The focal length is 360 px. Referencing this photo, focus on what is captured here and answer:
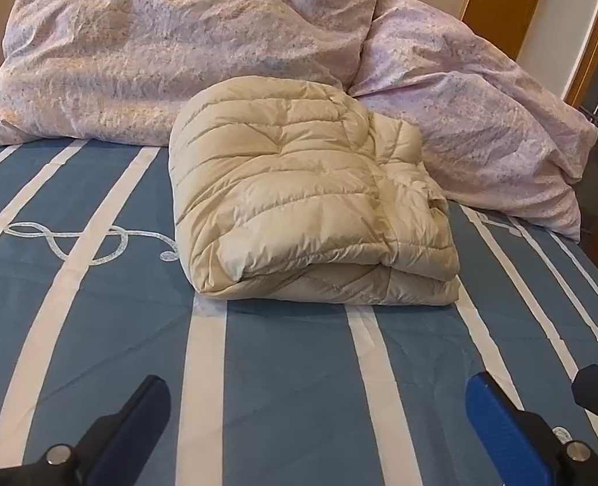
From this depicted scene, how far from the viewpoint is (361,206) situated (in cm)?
28.5

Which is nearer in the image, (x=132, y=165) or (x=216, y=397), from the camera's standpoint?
(x=216, y=397)

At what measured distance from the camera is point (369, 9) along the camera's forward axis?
1.659ft

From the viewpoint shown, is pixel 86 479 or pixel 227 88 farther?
pixel 227 88

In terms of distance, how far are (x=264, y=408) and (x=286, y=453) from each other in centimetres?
3.4

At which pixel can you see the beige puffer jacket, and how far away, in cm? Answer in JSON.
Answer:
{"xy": [310, 191], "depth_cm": 28.1}

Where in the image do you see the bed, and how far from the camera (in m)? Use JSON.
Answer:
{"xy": [276, 365], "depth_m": 0.244}

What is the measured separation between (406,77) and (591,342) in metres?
0.482

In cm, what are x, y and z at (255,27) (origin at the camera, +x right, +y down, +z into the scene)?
(-6.8, -31.9, 45.3)

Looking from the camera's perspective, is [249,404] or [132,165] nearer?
[249,404]

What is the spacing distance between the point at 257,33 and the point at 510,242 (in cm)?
51.6

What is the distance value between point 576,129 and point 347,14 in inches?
20.65

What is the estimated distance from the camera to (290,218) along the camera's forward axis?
0.869 feet

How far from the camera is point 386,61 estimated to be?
1.672ft

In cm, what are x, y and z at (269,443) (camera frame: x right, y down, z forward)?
(-2.0, 12.3, 19.5)

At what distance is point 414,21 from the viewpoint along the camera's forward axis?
49.1 centimetres

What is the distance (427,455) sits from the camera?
20.4 cm

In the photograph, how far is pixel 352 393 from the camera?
238 millimetres

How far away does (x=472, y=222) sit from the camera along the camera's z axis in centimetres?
53.3
